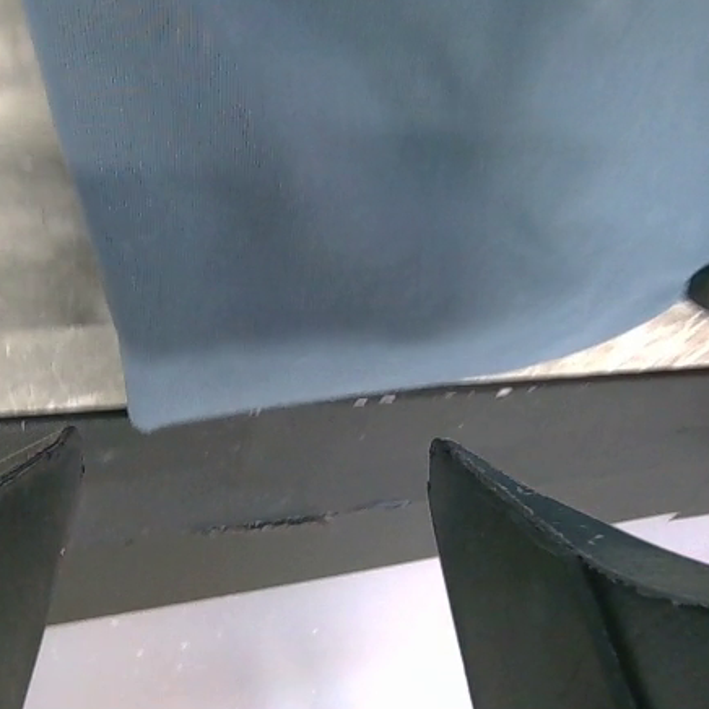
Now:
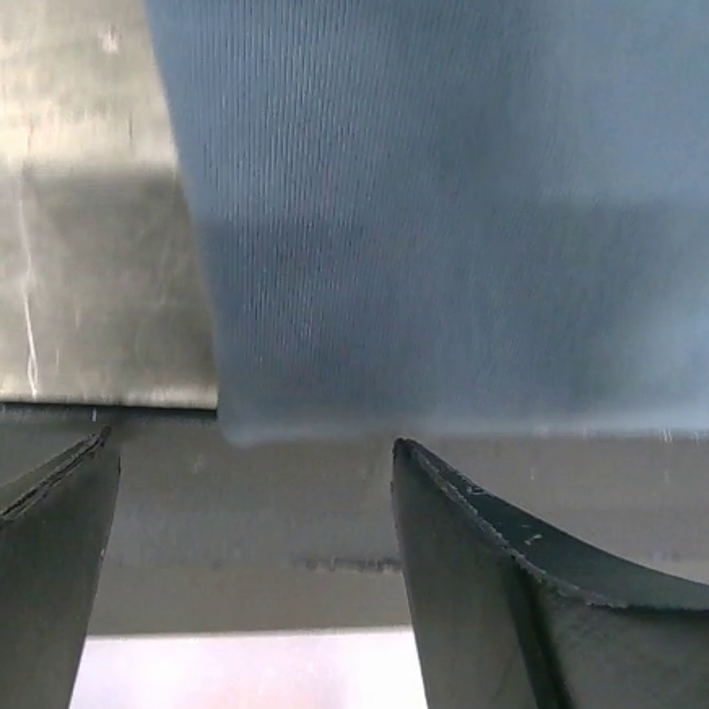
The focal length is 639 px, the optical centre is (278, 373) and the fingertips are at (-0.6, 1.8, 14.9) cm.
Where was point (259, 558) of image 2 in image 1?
[163, 532]
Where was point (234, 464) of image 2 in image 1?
[137, 451]
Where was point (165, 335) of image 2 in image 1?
[74, 356]
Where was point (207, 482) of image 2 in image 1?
[116, 470]
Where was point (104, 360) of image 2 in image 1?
[29, 379]
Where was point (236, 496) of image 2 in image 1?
[140, 479]
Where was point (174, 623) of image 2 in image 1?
[98, 605]
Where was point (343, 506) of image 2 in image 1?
[226, 476]
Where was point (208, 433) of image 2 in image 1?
[114, 428]
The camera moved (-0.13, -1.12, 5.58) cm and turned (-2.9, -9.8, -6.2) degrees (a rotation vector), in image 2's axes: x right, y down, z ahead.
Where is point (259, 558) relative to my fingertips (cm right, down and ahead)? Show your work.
Same point in image 1: (163, 532)
Lens distortion: small
Corrected for the turn = (163, 532) rotated by (2.9, 9.8, 6.2) degrees = (260, 488)
Shift in y = 488 - 558 = -70 px
Pixels from centre = 488 - 373 = 115 px
Depth = (focal length × move down - pixels from centre × move ahead) / shift = (639 × (-1.12) - 115 × 5.58) / (-70) = (-715.68 - 641.7) / (-70) = -1357.38 / (-70) = 19.4 cm
Right of the camera = (x - centre x) × depth / focal length = (259 - 278) × 19.4 / 639 = -0.6 cm
Down from the camera = (y - centre y) × depth / focal length = (558 - 373) × 19.4 / 639 = 5.6 cm
From the fingertips = (right, down, depth) - fingertips = (-0.6, 5.6, 19.4) - (-0.6, 1.8, 14.9) = (0.0, 3.8, 4.5) cm
Between the fingers? no
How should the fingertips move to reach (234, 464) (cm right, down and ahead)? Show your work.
Same point in image 1: (137, 451)
Lens distortion: small
Corrected for the turn = (137, 451) rotated by (2.9, 9.8, 6.2) degrees = (243, 407)
Shift in y = 407 - 464 = -57 px
Pixels from centre = 407 - 373 = 34 px
Depth = (focal length × move down - pixels from centre × move ahead) / shift = (639 × (-1.12) - 34 × 5.58) / (-57) = (-715.68 - 189.72) / (-57) = -905.4 / (-57) = 15.9 cm
Right of the camera = (x - centre x) × depth / focal length = (234 - 278) × 15.9 / 639 = -1.1 cm
Down from the camera = (y - centre y) × depth / focal length = (464 - 373) × 15.9 / 639 = 2.3 cm
From the fingertips = (right, down, depth) - fingertips = (-1.1, 2.3, 15.9) - (-0.6, 1.8, 14.9) = (-0.5, 0.5, 1.0) cm
Between the fingers? maybe
